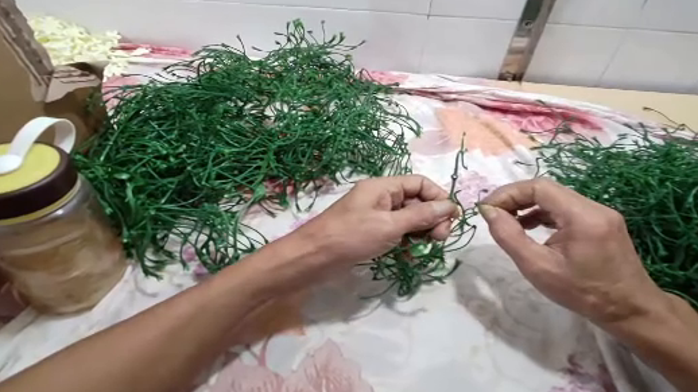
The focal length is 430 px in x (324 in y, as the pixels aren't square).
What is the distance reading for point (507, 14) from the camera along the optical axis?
1.859 feet

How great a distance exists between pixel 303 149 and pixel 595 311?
29.7cm

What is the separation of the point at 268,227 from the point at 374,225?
18.0 centimetres

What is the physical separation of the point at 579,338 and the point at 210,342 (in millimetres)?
270

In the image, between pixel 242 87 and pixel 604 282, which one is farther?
pixel 242 87

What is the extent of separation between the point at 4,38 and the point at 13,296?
275 millimetres

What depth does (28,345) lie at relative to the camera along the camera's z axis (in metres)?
0.38

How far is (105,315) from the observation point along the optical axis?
38.2 cm

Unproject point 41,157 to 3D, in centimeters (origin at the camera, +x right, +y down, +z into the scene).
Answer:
(-18.9, -3.4, 27.6)

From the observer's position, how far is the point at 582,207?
299 mm

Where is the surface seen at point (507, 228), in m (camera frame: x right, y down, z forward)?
(0.114, 0.027, 0.325)

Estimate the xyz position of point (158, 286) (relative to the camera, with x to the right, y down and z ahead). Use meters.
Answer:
(-0.161, 0.095, 0.413)

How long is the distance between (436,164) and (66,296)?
37.7 cm

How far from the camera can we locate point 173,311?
12.34 inches

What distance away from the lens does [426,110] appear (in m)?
0.59

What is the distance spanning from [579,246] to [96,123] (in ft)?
1.54

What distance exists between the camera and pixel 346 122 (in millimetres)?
466

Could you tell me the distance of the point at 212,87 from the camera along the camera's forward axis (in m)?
0.47

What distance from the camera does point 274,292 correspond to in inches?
12.66
